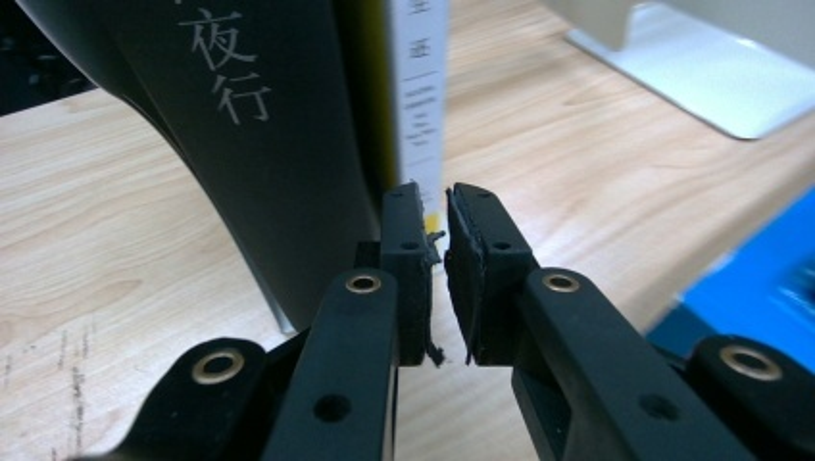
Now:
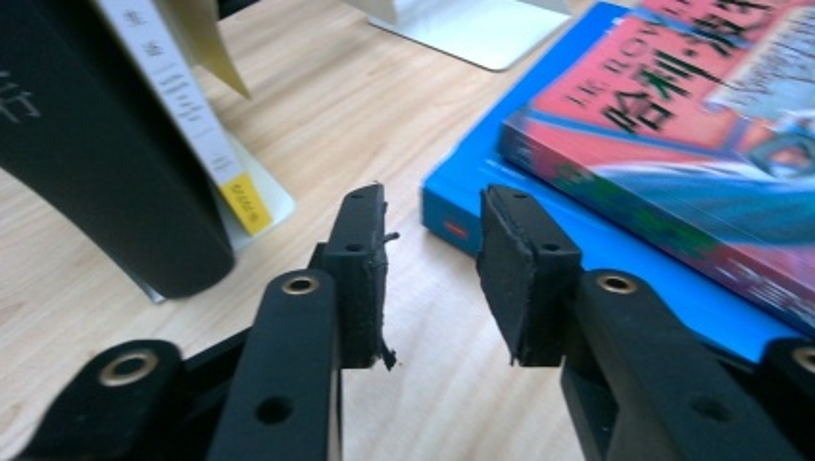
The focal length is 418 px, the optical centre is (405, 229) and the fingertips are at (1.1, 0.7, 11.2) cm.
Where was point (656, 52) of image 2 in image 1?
out of view
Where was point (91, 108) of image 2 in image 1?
[326, 119]
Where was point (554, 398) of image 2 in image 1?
out of view
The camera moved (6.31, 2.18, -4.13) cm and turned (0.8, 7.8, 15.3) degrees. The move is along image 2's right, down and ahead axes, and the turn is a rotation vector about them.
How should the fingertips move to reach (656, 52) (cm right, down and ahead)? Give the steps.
Same point in image 1: out of view, so can't triangulate
Depth ≈ 18.0 cm
Right of the camera = (x - centre x) × depth / focal length = (656 - 405) × 18.0 / 418 = 10.8 cm
Down from the camera = (y - centre y) × depth / focal length = (52 - 229) × 18.0 / 418 = -7.6 cm
From the fingertips = (right, down, depth) - fingertips = (10.8, -7.6, 18.0) - (1.1, 0.7, 11.2) = (9.7, -8.3, 6.8) cm
Between the fingers? no
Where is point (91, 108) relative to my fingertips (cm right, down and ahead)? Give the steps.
Same point in image 1: (326, 119)
Lens distortion: small
Corrected for the turn = (326, 119) rotated by (-0.8, -7.8, -15.3) degrees = (239, 154)
Disparity in x = 239 - 91 = 148 px
Pixels from centre = 239 - 405 = -166 px
Depth = (focal length × move right - pixels from centre × move ahead) / disparity = (418 × 6.31 - (-166) × (-4.13)) / 148 = (2637.58 - 685.58) / 148 = 1952 / 148 = 13.2 cm
Right of the camera ≈ -10.1 cm
Down from the camera ≈ -3.9 cm
From the fingertips = (right, down, depth) - fingertips = (-10.1, -3.9, 13.2) - (1.1, 0.7, 11.2) = (-11.2, -4.6, 2.0) cm
Between the fingers? no
